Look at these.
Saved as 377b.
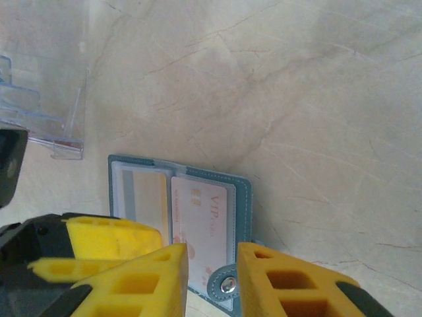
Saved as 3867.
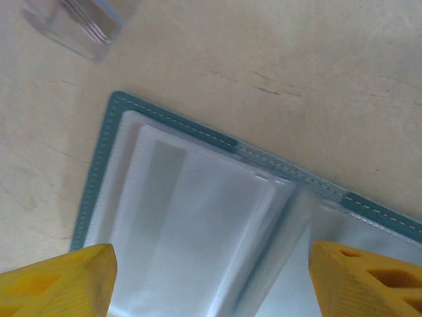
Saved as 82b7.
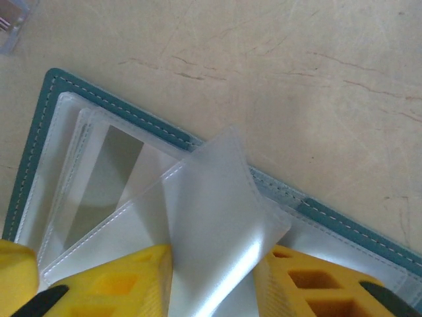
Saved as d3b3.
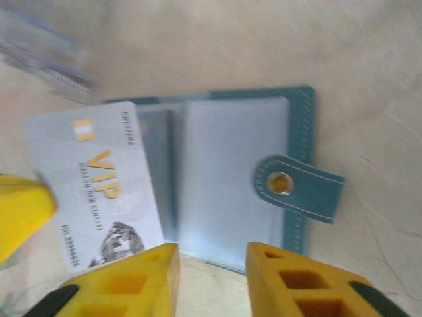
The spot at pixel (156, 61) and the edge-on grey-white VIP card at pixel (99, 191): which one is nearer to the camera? The edge-on grey-white VIP card at pixel (99, 191) is closer to the camera.
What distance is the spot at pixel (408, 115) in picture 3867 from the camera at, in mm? The spot at pixel (408, 115) in picture 3867 sits about 88 millimeters away.
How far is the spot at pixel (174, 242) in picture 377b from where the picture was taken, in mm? Its depth is about 212 millimeters.
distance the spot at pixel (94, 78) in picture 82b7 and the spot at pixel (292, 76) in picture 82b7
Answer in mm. Estimated: 71 millimeters.
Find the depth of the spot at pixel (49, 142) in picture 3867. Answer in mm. Around 130 millimeters.
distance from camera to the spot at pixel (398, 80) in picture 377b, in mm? The depth is 128 millimeters.
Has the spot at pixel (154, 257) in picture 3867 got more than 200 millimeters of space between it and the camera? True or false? False.
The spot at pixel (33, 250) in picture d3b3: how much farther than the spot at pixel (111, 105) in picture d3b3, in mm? Around 176 millimeters deeper.
